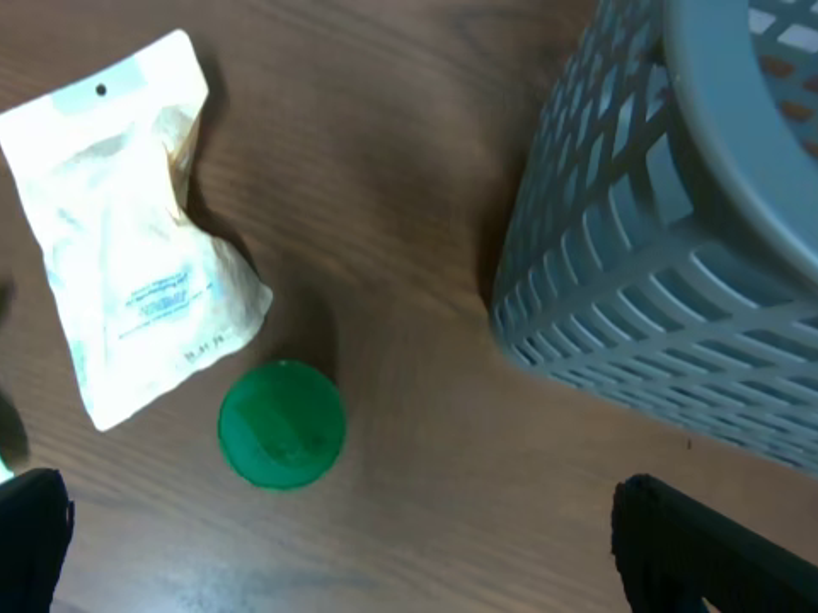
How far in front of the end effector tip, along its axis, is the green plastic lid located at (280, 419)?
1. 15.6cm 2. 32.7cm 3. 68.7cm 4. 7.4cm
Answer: 1
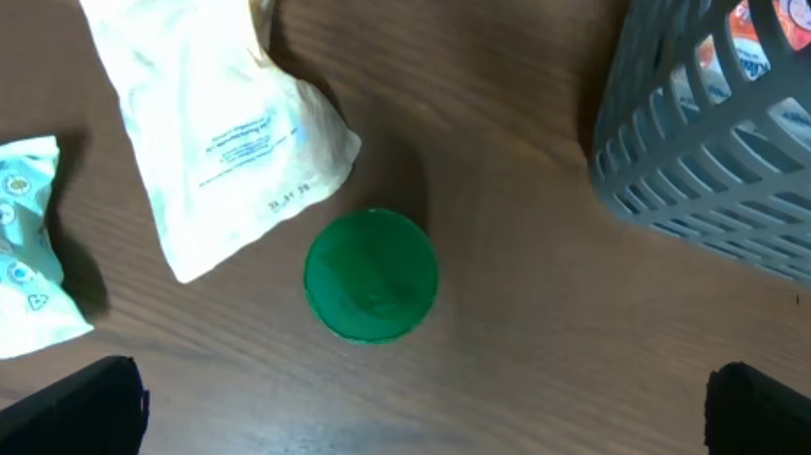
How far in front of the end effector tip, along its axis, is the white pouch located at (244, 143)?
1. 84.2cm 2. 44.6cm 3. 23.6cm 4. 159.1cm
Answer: 3
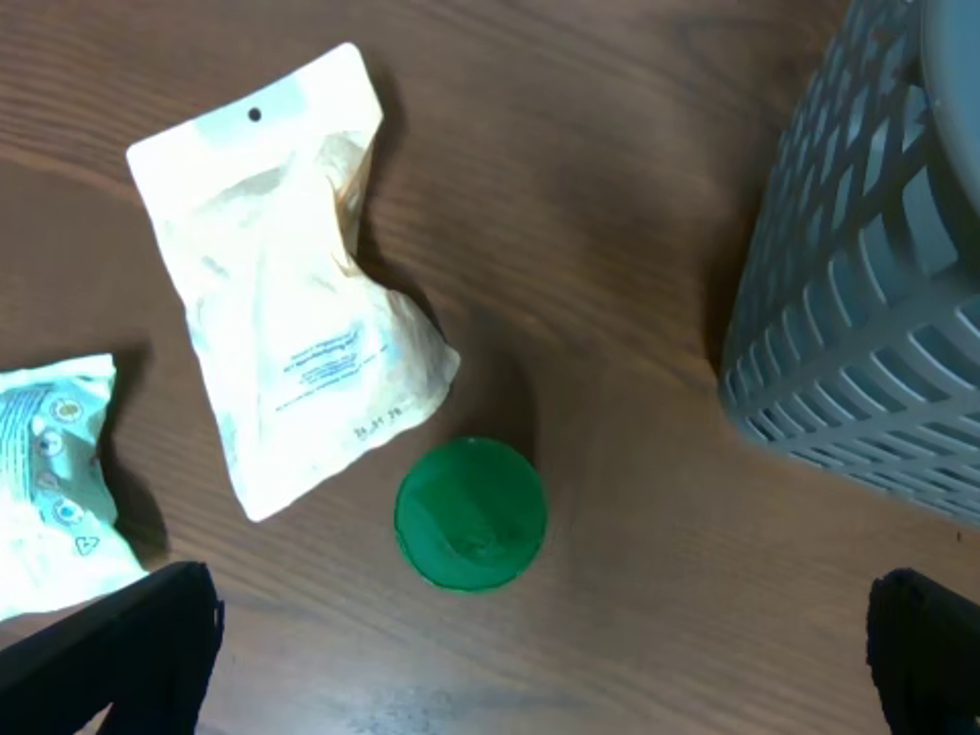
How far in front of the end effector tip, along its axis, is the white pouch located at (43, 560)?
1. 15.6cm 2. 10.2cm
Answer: 1
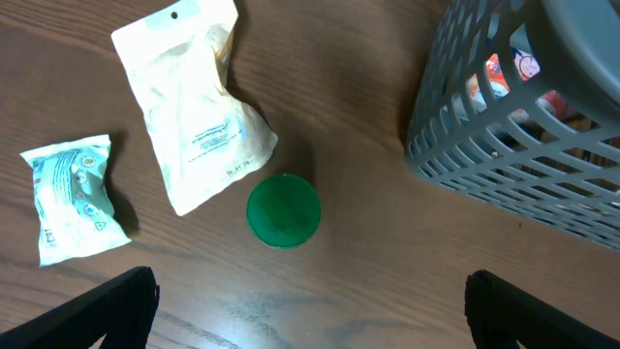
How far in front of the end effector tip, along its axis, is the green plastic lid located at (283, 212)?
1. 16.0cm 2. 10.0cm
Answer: 1
